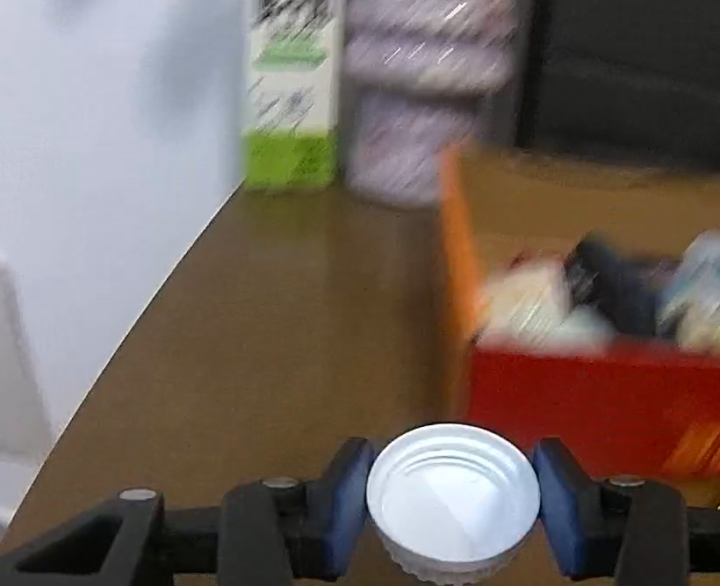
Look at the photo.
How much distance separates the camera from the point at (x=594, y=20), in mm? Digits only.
434
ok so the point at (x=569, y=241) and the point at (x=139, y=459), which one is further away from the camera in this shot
point at (x=569, y=241)
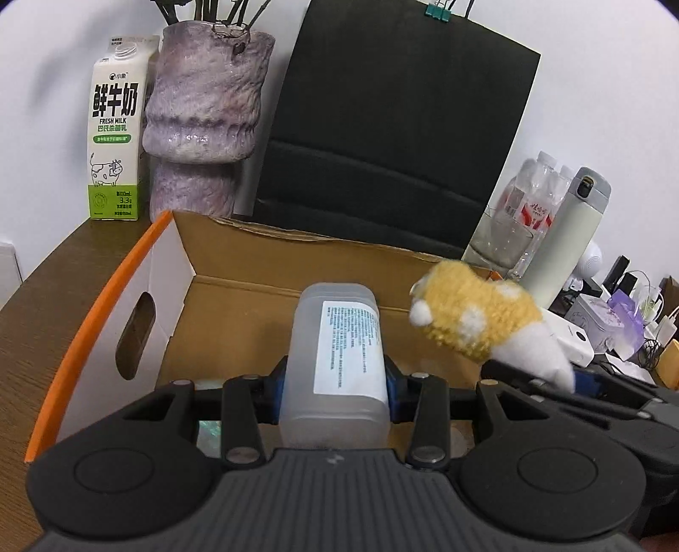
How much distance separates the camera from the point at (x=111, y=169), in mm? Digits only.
287
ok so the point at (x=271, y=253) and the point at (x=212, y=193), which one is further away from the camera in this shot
point at (x=212, y=193)
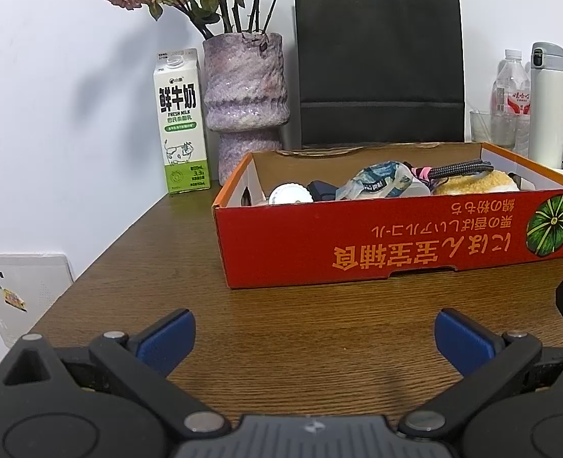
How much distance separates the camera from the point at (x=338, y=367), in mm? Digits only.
210
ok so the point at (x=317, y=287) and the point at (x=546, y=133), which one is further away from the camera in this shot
point at (x=546, y=133)
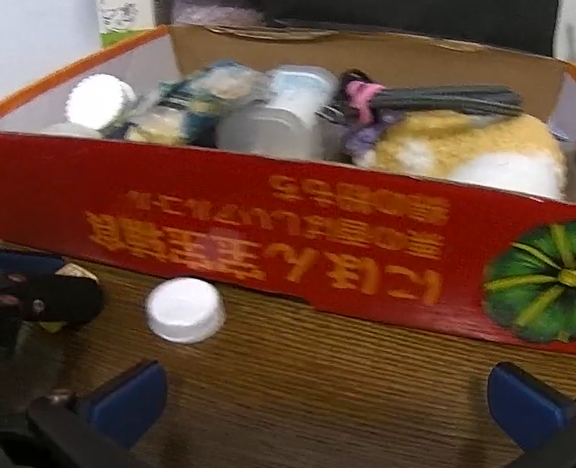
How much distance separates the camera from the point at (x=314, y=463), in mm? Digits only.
145
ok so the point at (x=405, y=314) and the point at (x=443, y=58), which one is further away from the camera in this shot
point at (x=443, y=58)
